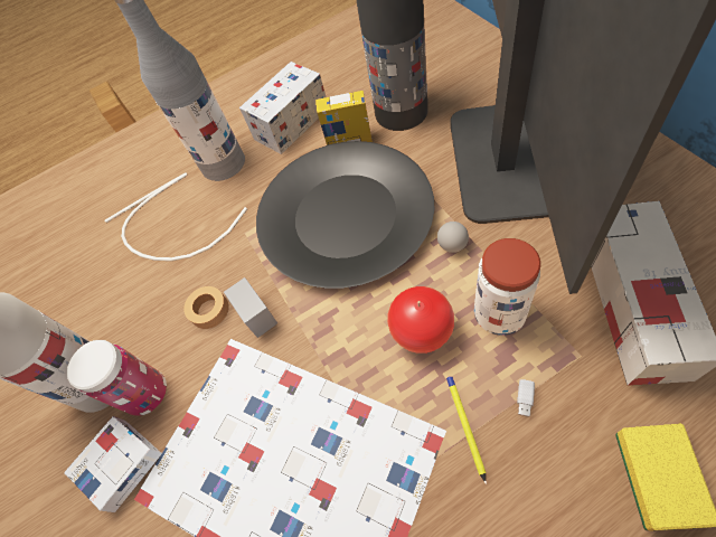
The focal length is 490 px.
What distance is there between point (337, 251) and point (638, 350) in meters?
0.381

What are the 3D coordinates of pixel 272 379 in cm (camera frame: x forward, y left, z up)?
(60.3, 10.6, -13.8)

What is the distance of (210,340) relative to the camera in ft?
2.117

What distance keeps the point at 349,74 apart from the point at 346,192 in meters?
0.275

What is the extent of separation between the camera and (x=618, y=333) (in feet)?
1.792

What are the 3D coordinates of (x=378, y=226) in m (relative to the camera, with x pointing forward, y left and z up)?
(0.689, -0.030, 0.060)

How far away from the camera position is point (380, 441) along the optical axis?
546mm

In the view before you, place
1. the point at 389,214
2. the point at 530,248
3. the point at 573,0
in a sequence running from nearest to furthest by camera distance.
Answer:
the point at 573,0 → the point at 530,248 → the point at 389,214

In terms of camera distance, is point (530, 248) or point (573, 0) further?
point (530, 248)

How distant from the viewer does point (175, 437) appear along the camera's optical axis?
1.920 feet

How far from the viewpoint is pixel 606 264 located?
560 mm

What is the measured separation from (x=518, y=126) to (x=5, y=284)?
787mm

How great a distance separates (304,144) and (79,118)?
1.661 meters

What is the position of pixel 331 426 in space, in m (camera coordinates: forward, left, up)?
(0.562, 0.030, -0.183)

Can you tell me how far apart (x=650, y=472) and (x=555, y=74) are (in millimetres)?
397

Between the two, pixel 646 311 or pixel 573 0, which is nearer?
pixel 573 0

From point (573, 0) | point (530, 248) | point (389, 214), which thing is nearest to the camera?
point (573, 0)

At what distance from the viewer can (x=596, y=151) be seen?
1.267ft

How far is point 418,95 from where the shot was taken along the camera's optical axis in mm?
736

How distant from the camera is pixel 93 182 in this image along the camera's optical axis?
2.736ft

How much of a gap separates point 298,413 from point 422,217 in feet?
1.000

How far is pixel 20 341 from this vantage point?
0.480m
